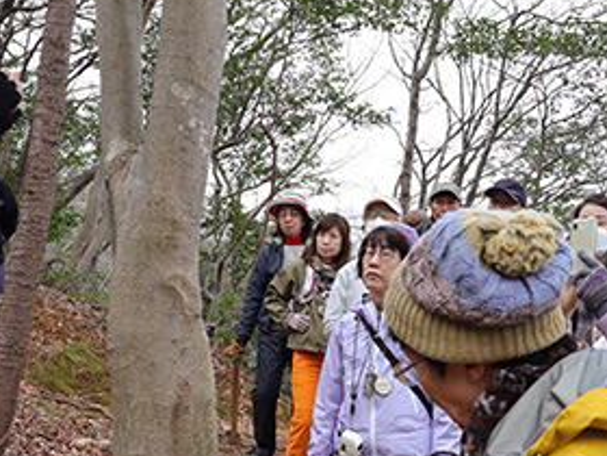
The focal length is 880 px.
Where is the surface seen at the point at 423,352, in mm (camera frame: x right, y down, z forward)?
(235, 247, 1748)

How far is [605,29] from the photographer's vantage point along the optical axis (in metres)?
19.6

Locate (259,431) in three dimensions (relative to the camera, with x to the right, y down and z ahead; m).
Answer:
(-0.44, 1.98, 8.51)

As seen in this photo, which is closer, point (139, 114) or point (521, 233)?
point (521, 233)

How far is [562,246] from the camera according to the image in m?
1.81

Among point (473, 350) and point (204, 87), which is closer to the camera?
point (473, 350)

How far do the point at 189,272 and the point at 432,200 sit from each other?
15.3ft

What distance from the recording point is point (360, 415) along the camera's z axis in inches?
167

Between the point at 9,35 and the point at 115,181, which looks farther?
the point at 9,35

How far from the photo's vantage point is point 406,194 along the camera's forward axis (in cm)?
1916

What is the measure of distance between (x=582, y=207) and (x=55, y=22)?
339 centimetres

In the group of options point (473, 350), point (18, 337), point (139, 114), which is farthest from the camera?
point (18, 337)

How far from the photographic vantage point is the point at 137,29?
138 inches

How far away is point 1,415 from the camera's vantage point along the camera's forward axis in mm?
5242

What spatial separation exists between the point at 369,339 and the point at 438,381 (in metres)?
2.64

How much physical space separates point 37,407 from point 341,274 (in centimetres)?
360

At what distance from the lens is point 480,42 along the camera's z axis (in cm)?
2002

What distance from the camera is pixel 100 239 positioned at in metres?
19.5

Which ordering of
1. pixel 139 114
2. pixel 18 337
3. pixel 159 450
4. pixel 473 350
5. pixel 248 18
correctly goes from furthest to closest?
pixel 248 18 → pixel 18 337 → pixel 139 114 → pixel 159 450 → pixel 473 350

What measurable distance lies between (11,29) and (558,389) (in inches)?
708

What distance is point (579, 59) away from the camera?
20409 mm

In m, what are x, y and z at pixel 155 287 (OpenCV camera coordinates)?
(-0.49, 0.20, 2.89)

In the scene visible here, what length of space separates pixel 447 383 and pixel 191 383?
1295 mm
